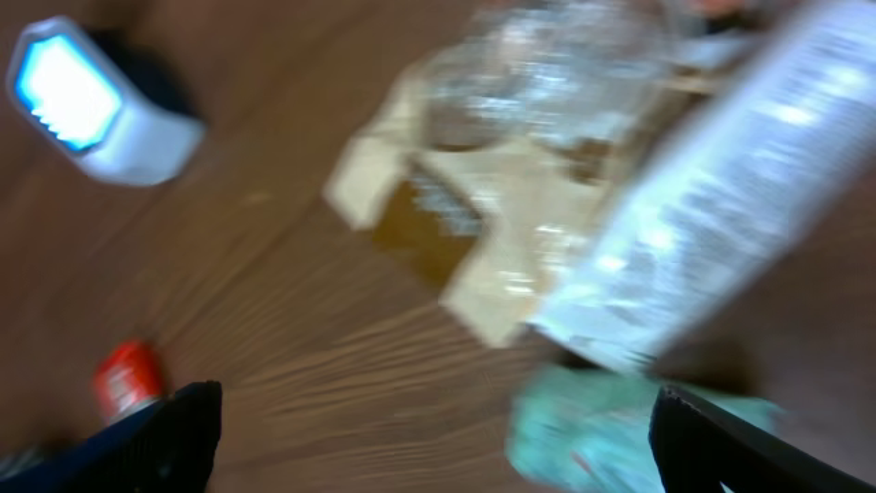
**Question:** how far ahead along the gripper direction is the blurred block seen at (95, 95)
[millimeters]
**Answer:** I'd say 306 millimeters.

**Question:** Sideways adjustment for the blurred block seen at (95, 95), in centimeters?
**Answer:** Estimate: 28.1 centimeters to the left.

